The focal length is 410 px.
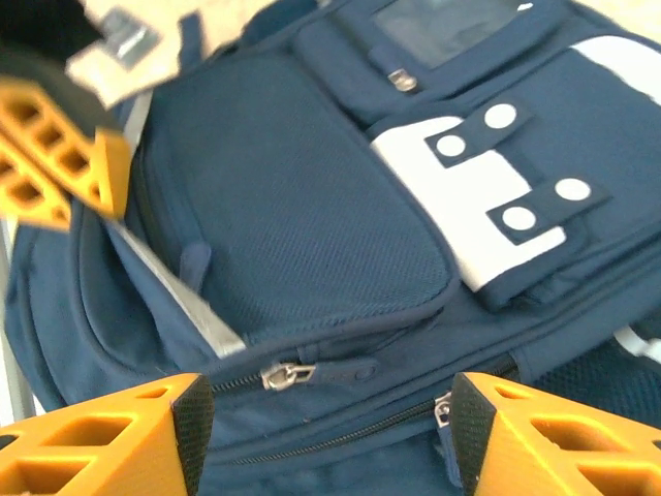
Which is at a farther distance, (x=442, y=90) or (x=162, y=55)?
(x=162, y=55)

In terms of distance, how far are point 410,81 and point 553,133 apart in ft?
0.297

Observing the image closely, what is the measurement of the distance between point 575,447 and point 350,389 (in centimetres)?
10.2

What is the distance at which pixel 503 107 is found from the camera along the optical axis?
240 millimetres

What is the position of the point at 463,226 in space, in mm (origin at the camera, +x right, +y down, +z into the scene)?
(68, -9, 205)

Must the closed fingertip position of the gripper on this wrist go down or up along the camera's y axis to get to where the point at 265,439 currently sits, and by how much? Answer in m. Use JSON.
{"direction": "down", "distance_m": 0.043}

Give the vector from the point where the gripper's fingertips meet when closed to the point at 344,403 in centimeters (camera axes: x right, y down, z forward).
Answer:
(0.6, 3.0, 7.0)

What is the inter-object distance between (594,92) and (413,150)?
112 millimetres

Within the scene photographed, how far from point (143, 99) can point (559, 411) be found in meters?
0.276

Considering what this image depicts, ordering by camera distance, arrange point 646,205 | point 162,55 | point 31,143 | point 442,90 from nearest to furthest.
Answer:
point 31,143 → point 646,205 → point 442,90 → point 162,55

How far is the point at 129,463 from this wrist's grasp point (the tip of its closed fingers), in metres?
0.046

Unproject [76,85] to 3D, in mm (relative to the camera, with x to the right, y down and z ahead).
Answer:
(-110, -70, 177)

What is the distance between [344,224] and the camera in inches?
7.94

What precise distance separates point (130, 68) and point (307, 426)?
424mm

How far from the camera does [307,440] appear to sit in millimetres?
165

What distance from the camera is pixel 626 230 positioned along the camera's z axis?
194mm

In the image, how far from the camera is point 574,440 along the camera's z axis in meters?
0.071

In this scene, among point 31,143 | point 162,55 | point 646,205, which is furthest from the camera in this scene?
point 162,55

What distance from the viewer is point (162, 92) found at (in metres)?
0.272

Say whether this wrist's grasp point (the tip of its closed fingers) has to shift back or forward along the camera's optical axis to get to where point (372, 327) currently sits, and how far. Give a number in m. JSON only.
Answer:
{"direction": "forward", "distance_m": 0.060}

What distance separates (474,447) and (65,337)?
16.5cm

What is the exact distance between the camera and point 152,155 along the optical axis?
24.0 centimetres

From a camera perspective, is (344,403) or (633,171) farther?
(633,171)

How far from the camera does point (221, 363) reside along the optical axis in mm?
134

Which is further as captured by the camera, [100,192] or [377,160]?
[377,160]

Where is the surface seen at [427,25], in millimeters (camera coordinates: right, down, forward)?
(69, -153, 281)

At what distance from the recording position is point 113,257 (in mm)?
167
